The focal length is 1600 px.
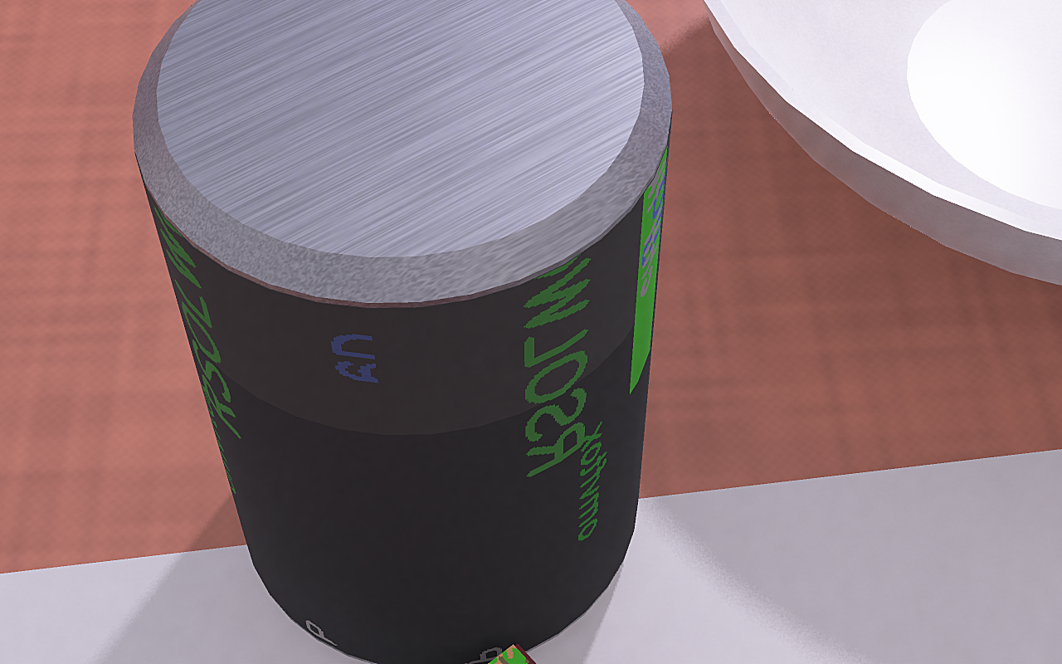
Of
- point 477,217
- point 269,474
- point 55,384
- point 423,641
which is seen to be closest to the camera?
point 477,217

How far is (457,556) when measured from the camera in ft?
0.81

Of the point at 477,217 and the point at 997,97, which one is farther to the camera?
the point at 997,97

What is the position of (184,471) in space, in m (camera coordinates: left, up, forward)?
(0.067, -0.027, 0.310)

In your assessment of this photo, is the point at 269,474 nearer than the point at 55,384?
Yes

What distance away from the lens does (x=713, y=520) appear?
301 mm

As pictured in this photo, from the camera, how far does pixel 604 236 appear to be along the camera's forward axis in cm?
20.6

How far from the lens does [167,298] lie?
0.34m

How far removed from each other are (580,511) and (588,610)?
4.1 centimetres

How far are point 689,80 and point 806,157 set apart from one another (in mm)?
35

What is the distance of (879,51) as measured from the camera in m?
0.38

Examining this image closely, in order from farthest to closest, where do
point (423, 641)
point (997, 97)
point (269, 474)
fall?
point (997, 97)
point (423, 641)
point (269, 474)

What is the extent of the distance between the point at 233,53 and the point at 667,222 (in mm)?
148

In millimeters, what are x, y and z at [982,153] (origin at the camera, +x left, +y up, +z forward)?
(-100, 40, 356)

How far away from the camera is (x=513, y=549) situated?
0.822 ft

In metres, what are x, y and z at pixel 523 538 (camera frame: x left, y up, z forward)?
(0.001, -0.032, 0.249)

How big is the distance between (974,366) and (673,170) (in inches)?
3.15

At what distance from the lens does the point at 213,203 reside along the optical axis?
203mm

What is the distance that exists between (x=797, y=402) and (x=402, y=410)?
0.411 ft

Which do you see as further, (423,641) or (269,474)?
(423,641)

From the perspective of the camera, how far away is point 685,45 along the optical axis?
0.38 meters

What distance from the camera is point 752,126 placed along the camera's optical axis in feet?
1.20

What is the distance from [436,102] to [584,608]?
0.11 metres
